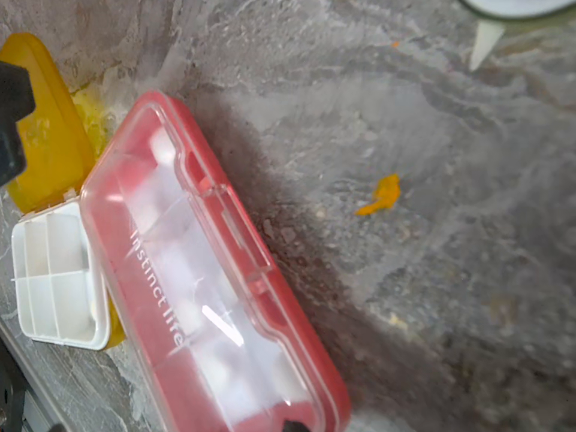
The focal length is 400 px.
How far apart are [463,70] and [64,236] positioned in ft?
0.527

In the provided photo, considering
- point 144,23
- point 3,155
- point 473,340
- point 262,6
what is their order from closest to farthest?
point 3,155, point 473,340, point 262,6, point 144,23

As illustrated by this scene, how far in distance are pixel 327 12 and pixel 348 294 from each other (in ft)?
0.239

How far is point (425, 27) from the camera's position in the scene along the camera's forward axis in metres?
0.106

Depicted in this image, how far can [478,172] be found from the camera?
0.103m

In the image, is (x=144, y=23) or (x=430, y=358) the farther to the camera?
(x=144, y=23)

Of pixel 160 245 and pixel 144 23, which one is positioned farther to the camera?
pixel 144 23

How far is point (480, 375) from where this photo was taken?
0.106 metres

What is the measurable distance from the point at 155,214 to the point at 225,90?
0.046m

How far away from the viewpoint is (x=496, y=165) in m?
0.102

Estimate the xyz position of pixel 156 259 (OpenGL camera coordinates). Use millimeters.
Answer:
(-46, -14, -132)

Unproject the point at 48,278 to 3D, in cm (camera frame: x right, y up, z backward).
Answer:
(-11.8, -2.9, -17.6)

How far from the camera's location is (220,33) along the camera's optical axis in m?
0.136

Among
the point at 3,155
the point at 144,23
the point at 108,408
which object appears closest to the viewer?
the point at 3,155

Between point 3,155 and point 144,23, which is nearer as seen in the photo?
point 3,155

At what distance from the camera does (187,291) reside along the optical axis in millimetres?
128

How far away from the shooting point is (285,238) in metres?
0.130

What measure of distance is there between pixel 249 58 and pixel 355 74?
0.118 ft

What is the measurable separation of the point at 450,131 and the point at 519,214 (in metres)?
0.022

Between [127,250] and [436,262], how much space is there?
0.097 m

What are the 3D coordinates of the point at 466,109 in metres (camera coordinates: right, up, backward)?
(0.037, 0.022, -0.104)

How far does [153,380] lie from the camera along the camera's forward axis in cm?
13.8

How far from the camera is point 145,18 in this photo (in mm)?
155
